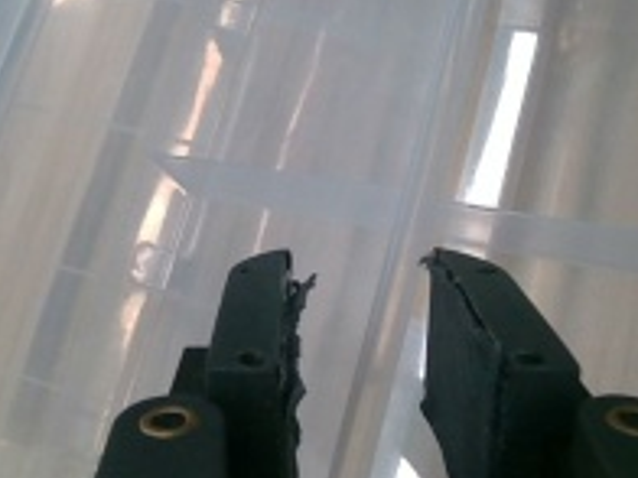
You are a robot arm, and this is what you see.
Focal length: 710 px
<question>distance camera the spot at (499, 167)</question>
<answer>Approximately 30.9 centimetres.</answer>
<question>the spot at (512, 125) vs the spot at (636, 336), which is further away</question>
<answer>The spot at (512, 125).</answer>
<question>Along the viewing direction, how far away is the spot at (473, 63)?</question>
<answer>Approximately 32.6 centimetres.</answer>
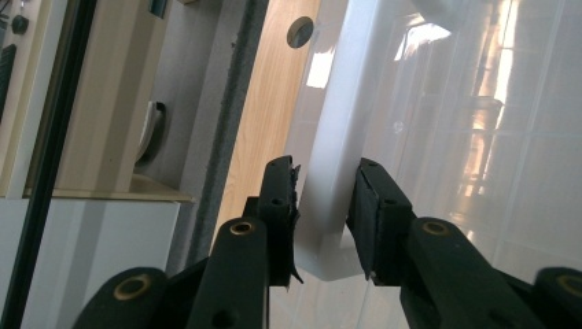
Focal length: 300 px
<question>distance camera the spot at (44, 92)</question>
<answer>Approximately 103.8 centimetres.</answer>
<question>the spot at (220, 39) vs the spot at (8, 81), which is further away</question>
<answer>The spot at (220, 39).</answer>
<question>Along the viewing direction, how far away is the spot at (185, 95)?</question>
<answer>Approximately 173.5 centimetres.</answer>
